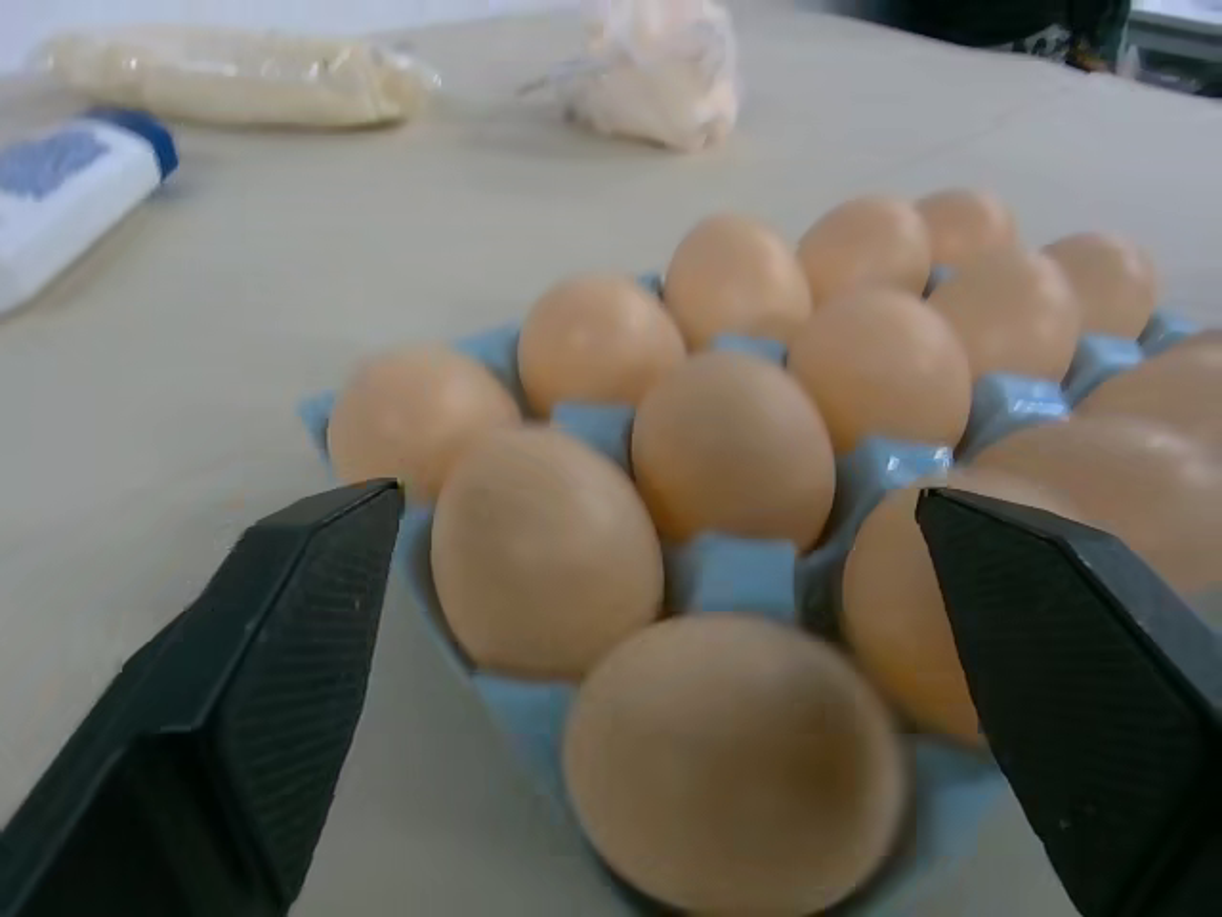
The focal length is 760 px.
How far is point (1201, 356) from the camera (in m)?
0.173
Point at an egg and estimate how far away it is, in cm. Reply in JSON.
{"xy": [736, 778], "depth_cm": 9.3}
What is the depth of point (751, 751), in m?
0.095
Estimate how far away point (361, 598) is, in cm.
8.6
